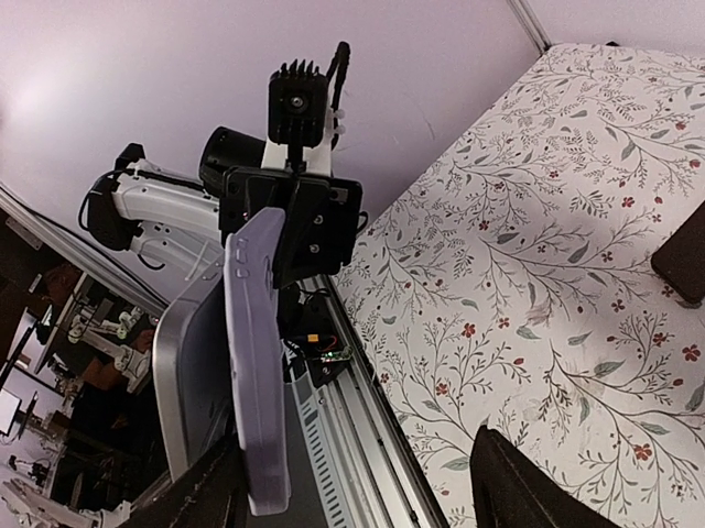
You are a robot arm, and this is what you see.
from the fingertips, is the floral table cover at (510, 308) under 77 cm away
yes

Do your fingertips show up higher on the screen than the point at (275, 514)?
yes

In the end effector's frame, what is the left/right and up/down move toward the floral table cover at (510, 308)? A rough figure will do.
right: 18 cm, down: 13 cm

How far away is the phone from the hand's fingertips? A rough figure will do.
36 cm

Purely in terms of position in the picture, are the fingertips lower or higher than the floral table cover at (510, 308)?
lower

